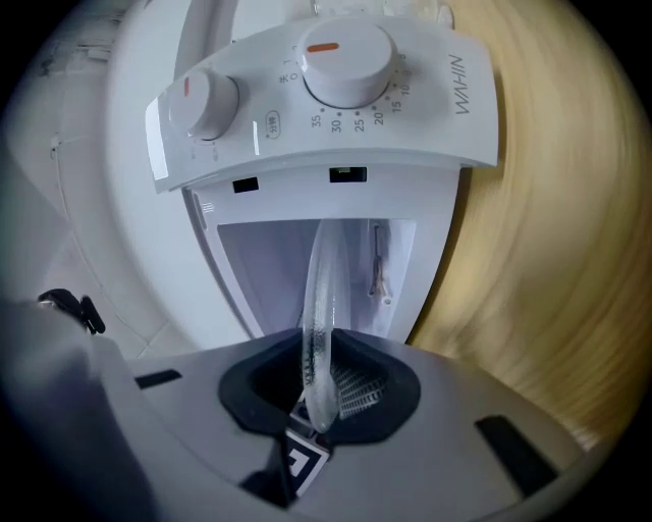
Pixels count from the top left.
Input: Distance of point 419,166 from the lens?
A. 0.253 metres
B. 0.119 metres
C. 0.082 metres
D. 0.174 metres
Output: C.
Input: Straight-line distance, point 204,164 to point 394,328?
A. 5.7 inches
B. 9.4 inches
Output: B.
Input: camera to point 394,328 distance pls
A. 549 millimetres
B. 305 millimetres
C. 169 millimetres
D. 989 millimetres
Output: C.
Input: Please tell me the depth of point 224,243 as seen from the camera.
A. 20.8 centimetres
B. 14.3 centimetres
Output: B.
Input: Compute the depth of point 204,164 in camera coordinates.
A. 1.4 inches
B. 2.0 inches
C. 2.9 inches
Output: C.
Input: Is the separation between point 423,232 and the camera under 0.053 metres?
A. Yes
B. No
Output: B.
